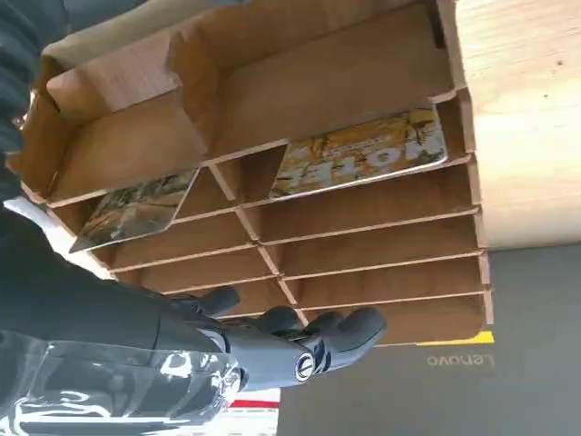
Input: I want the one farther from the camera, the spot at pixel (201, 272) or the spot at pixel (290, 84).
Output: The spot at pixel (201, 272)
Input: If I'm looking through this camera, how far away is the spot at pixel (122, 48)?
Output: 18.1 cm
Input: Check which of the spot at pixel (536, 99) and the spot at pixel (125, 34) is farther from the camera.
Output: The spot at pixel (536, 99)
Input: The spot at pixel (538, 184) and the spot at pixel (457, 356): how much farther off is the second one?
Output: 4.7 cm
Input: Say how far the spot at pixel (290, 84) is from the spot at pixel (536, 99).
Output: 16.0 cm
